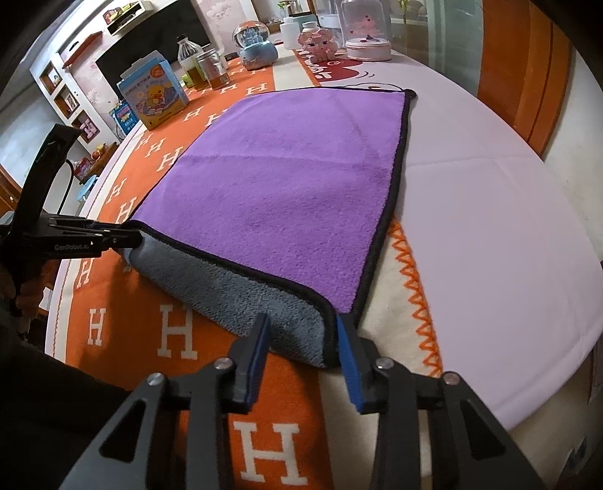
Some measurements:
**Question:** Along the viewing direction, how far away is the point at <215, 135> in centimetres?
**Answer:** 27.7

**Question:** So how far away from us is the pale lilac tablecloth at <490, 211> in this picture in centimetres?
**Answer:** 14.3

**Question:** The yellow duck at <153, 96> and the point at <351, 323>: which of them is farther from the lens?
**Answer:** yellow duck at <153, 96>

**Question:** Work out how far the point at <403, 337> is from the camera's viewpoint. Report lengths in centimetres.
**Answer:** 12.2

